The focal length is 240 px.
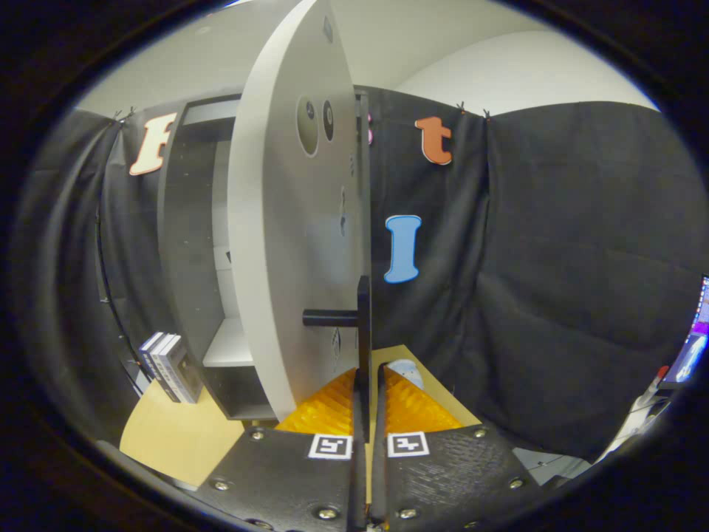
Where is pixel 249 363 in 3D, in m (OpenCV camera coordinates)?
(-0.227, 0.231, 0.441)

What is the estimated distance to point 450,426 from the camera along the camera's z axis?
0.226 ft

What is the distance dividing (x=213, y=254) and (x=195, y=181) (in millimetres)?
260

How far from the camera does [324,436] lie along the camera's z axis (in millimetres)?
64

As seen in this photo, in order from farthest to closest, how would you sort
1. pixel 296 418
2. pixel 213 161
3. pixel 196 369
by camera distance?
pixel 213 161
pixel 196 369
pixel 296 418

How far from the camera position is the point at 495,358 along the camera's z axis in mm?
828

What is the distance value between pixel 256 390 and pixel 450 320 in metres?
0.826

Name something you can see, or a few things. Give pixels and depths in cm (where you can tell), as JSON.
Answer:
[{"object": "cabinet door", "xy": [293, 244]}, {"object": "pale shelf", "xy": [227, 343], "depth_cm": 49.8}, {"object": "tabletop", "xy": [170, 436]}]

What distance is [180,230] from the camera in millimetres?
411

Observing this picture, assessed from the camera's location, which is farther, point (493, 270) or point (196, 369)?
point (493, 270)

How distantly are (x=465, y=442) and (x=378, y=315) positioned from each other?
891 mm

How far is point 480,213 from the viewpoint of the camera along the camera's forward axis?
2.743 feet

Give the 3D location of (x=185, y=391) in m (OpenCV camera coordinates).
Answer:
(-0.575, 0.459, 0.544)

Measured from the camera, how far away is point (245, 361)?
0.438m

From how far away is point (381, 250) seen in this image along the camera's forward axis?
2.764 feet

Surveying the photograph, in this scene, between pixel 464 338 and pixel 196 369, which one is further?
pixel 464 338

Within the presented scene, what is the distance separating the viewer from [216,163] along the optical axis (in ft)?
1.948
